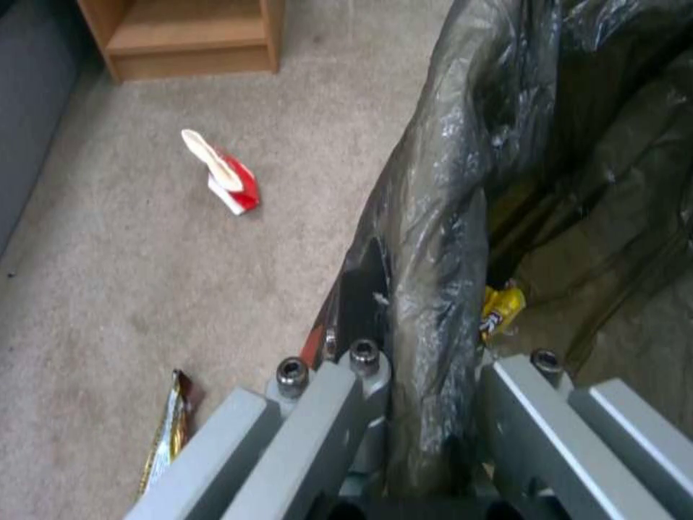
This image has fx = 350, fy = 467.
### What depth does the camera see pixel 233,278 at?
about 59.4 cm

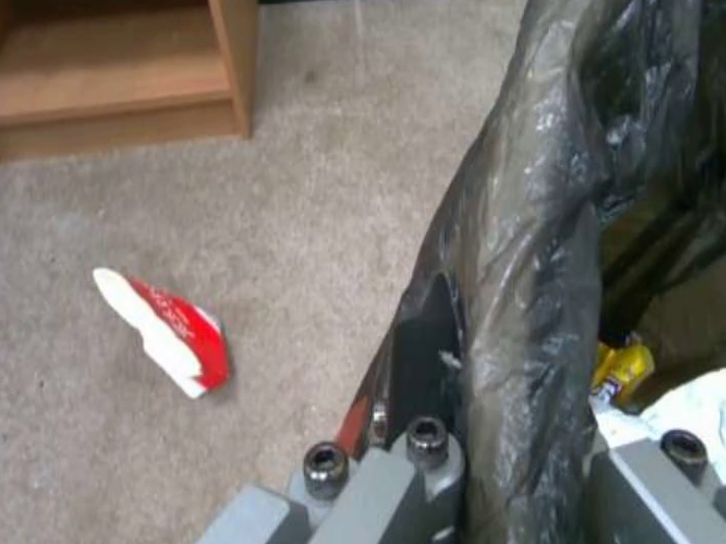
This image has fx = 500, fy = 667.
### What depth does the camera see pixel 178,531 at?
about 49.7 cm

